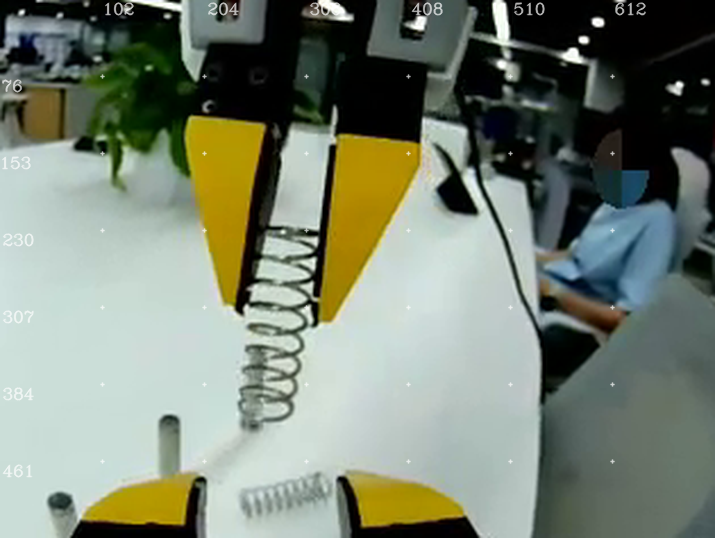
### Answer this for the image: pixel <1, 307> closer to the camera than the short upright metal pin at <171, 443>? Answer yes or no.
no

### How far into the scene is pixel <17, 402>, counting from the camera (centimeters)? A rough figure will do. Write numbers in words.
twenty-six centimetres

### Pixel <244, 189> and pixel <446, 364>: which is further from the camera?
pixel <446, 364>

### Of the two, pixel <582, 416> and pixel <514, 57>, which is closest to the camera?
pixel <582, 416>

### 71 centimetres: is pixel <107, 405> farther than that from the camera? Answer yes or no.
no

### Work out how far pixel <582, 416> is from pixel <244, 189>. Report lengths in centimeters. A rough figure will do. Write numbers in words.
thirty-five centimetres

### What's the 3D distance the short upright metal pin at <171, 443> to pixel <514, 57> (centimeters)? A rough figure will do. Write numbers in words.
six hundred centimetres

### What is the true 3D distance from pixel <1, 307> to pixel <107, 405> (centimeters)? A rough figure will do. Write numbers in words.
eighteen centimetres

